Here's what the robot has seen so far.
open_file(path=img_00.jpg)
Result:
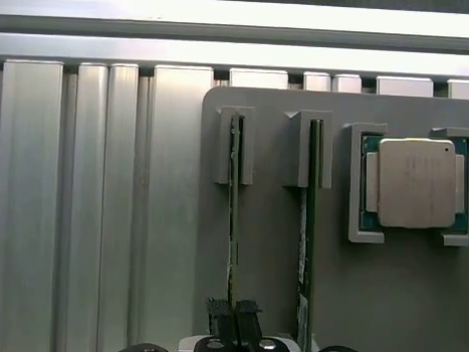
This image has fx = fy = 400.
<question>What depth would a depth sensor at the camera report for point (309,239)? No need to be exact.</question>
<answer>around 19 cm</answer>
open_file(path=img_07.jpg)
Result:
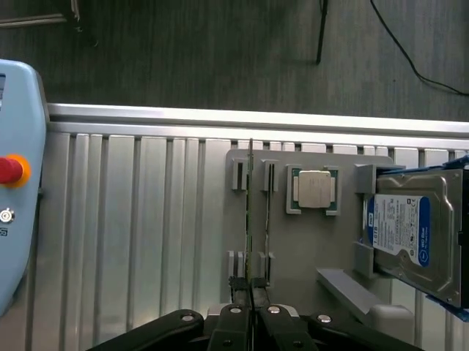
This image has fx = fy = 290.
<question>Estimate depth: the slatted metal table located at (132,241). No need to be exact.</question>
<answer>around 35 cm</answer>
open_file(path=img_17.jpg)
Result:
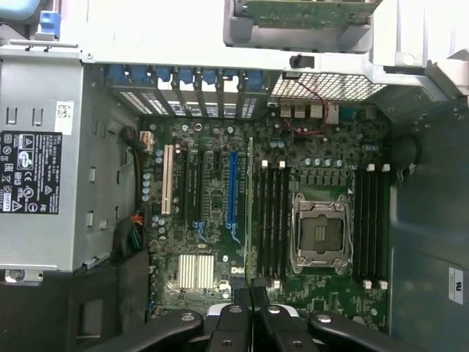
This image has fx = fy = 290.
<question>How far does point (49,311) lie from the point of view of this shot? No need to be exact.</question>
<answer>around 22 cm</answer>
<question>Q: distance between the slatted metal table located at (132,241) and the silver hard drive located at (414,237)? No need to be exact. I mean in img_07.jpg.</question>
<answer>around 30 cm</answer>
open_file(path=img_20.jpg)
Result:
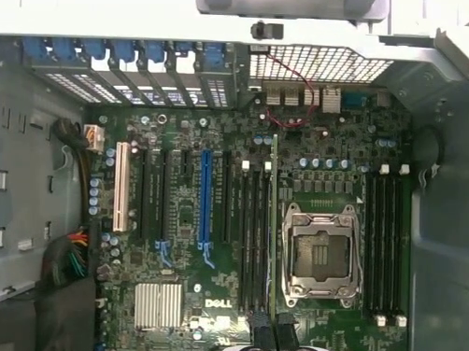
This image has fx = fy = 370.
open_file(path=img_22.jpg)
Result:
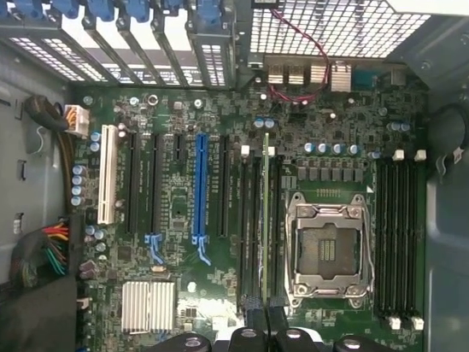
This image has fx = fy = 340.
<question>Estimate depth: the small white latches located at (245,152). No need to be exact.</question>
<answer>around 29 cm</answer>
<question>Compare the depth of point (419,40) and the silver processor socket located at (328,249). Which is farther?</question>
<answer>the silver processor socket located at (328,249)</answer>
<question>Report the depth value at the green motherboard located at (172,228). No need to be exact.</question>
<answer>around 30 cm</answer>
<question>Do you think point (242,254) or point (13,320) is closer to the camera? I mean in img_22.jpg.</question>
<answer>point (13,320)</answer>
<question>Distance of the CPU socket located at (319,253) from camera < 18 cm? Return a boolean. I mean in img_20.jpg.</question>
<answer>false</answer>
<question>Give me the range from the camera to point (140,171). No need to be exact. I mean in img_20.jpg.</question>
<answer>around 36 cm</answer>
